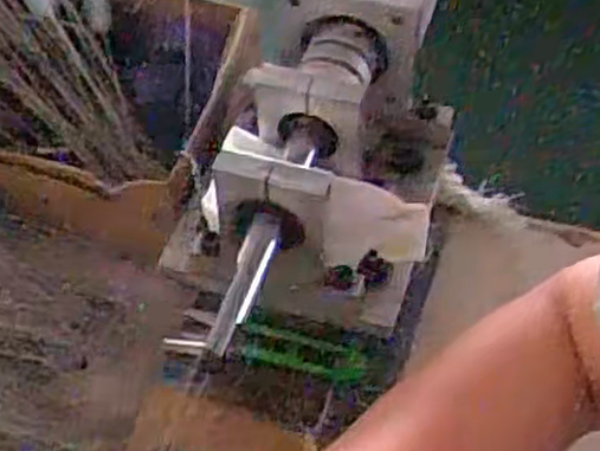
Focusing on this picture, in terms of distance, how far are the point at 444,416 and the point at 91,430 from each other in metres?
0.25

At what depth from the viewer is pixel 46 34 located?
660 mm

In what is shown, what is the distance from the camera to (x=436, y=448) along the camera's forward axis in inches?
15.14

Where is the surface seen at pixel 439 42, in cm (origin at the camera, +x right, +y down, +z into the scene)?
(8.6, -11.3, 55.6)

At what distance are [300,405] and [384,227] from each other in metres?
0.12

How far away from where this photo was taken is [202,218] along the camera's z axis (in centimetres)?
53.6

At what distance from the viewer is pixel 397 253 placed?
54.0cm

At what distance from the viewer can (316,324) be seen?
0.54 m

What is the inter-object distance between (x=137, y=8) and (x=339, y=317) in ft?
0.98

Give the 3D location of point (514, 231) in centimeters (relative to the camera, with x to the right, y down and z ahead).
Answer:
(15.3, 0.4, 65.1)

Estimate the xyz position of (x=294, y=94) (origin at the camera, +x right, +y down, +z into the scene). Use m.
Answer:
(-0.003, -0.072, 0.494)

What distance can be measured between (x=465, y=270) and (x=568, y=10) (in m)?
0.19

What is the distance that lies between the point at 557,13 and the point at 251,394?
0.29 m

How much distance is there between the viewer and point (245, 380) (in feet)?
1.73

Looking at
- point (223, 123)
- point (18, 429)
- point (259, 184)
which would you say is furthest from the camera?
point (223, 123)

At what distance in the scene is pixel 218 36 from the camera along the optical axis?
2.237ft

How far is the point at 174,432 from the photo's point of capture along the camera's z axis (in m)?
0.50

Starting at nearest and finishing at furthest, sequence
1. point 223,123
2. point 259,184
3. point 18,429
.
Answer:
point 259,184
point 18,429
point 223,123

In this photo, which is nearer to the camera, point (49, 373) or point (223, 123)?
point (49, 373)

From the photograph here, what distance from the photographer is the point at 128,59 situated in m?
0.67

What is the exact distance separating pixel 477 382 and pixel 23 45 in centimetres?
43.2

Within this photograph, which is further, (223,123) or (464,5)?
(223,123)
